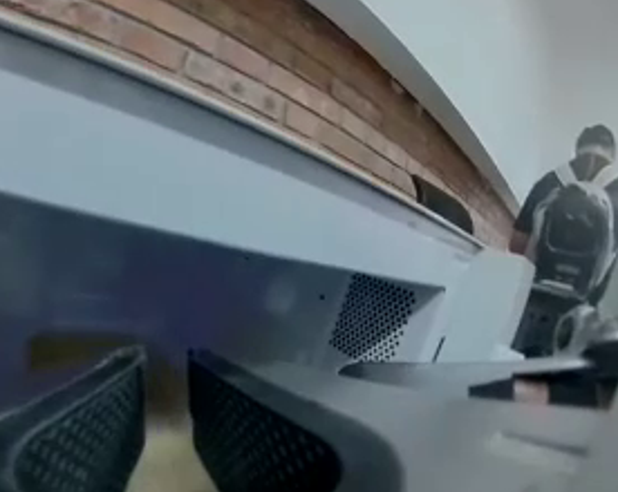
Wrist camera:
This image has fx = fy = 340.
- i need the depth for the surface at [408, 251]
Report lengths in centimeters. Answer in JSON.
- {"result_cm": 16.1}
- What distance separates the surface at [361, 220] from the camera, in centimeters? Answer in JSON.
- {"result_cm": 12.5}
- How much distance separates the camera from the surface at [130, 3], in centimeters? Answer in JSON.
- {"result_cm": 38.8}
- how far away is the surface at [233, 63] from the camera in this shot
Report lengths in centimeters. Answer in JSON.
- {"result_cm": 55.8}
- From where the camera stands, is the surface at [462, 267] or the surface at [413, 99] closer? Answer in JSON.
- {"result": "surface at [462, 267]"}
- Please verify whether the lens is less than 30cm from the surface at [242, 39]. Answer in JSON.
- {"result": false}
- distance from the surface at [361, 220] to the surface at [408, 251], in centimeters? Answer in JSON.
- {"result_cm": 4.5}
